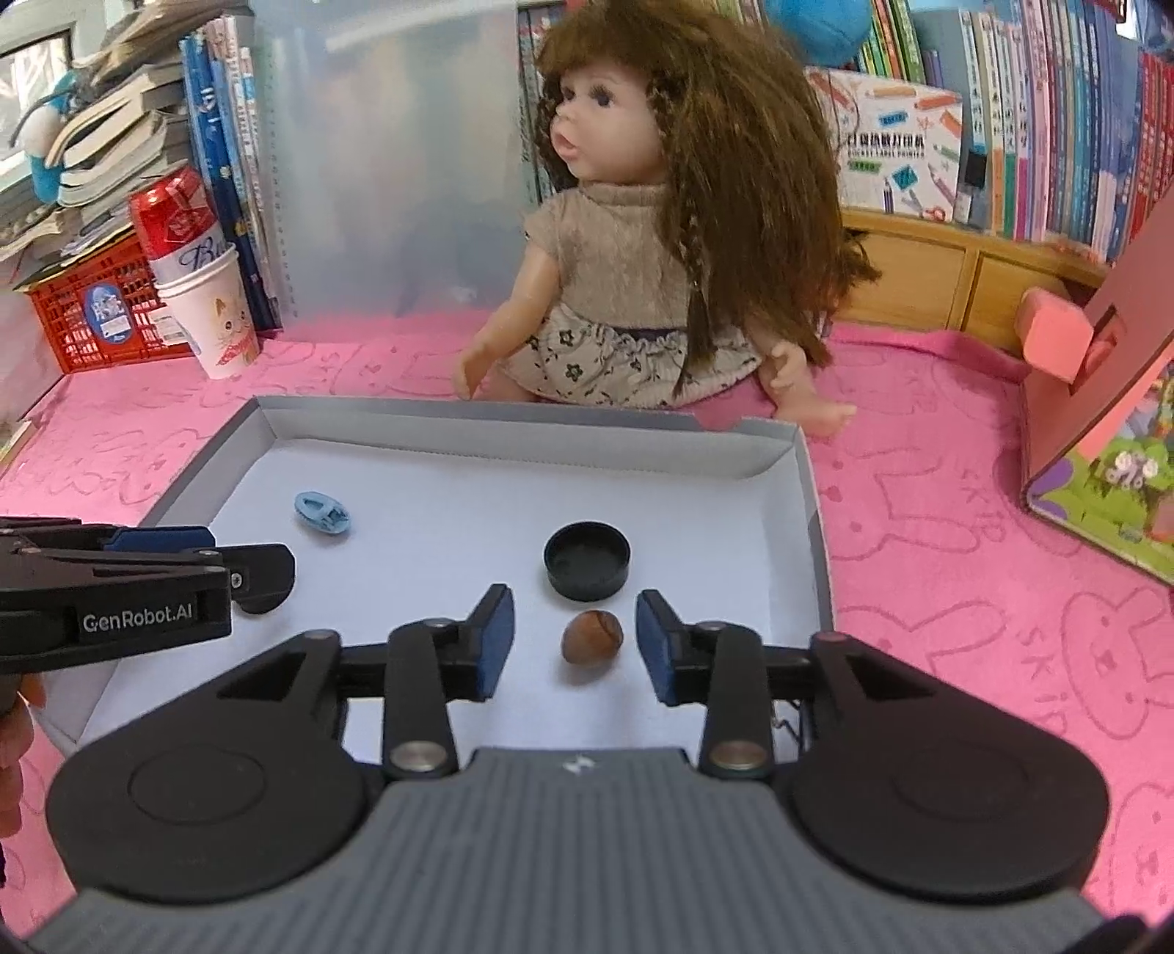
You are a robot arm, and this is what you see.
Report the depth value at the doll. Answer in inches. A rough figure will do. Just the number. 10
farther from camera: the blue hair clip or the red can? red can
need distance the brown nut located at (593, 637) to the grey shallow box located at (819, 514)
Answer in inches. A rough figure will do. Just the number. 4
Which is closer: the black cap, the brown nut? brown nut
